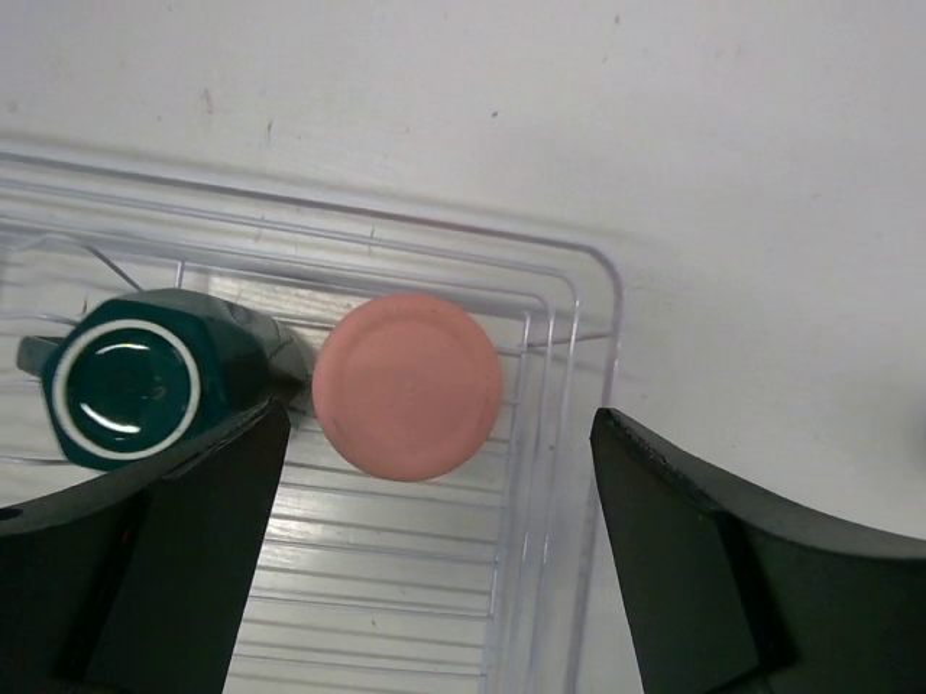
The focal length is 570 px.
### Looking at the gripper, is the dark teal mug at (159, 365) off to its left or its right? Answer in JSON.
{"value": "left"}

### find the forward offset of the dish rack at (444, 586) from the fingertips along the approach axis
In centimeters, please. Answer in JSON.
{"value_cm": 2.1}

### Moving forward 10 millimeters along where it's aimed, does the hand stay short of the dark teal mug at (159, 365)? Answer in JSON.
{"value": true}

